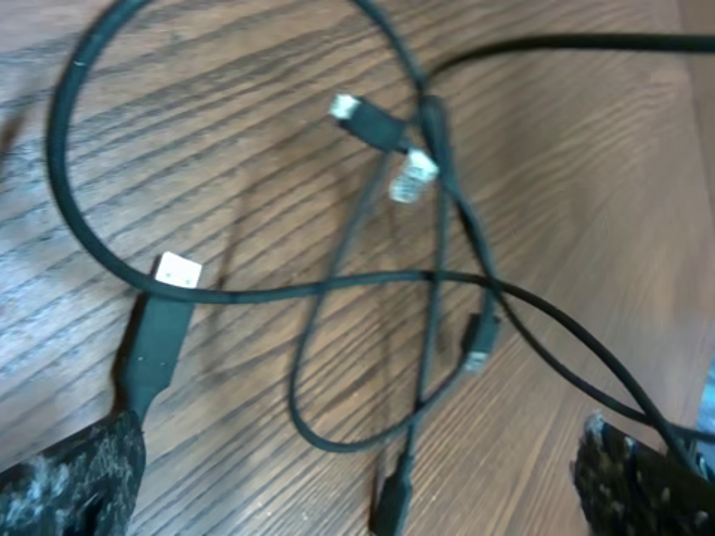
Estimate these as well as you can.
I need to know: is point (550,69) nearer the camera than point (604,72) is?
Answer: Yes.
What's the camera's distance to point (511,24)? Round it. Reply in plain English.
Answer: Approximately 0.31 meters.
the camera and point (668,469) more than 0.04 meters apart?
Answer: Yes.
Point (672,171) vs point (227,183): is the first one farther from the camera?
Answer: Yes.
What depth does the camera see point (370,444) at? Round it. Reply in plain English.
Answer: I'd estimate 0.20 meters.
